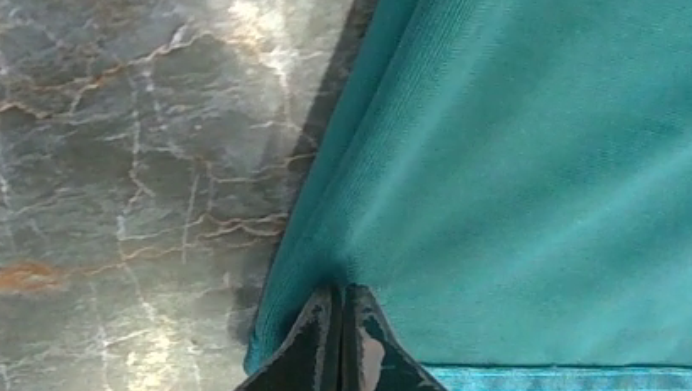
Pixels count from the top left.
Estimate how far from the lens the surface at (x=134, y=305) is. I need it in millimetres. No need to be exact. ~137 millimetres
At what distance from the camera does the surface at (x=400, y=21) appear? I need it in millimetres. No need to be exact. ~125 millimetres
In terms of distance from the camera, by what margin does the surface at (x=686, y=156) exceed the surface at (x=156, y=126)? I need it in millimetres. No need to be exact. ~46 millimetres
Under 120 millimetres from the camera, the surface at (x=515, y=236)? Nope
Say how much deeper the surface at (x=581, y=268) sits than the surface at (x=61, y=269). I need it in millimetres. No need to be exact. ~48 millimetres
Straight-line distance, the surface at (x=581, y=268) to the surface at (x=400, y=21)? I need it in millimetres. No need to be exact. ~84 millimetres
